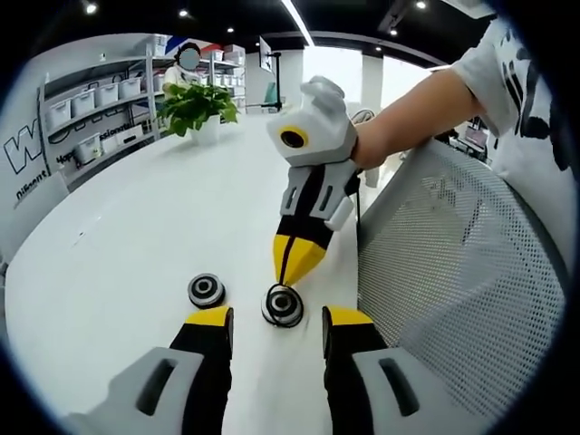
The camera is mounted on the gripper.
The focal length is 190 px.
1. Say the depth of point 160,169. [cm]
55 cm
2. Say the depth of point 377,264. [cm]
26 cm
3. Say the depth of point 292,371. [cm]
14 cm
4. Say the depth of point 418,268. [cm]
18 cm
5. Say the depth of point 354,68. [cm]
369 cm
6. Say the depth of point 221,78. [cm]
284 cm
